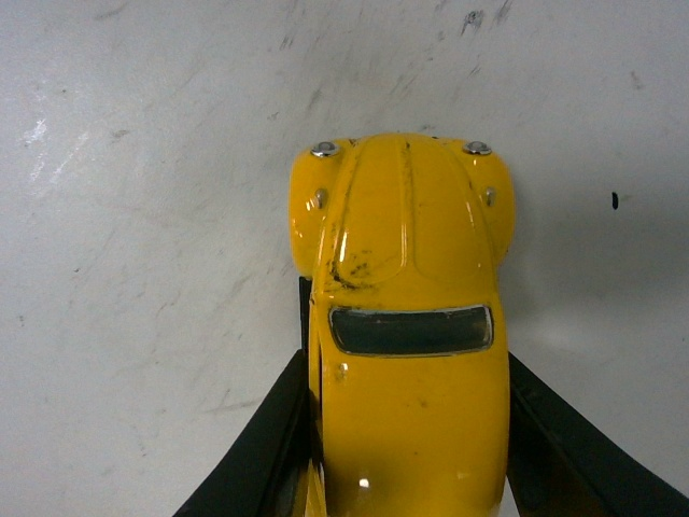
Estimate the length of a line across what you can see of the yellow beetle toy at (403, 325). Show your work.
True span ≈ 3.6 cm
Opposite edges: (309, 325), (504, 325)
Span in the image = 504 - 309 = 195 px
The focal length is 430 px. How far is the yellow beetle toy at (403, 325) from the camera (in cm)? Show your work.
Distance from the camera = focal length × true span / span in the image = 430 × 3.6 / 195 = 7.9 cm
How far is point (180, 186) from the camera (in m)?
0.100
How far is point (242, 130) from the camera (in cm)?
9.8
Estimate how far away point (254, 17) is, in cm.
9.4
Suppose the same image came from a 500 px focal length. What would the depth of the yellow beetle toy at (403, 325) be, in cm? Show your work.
Distance from the camera = focal length × true span / span in the image = 500 × 3.6 / 195 = 9.2 cm
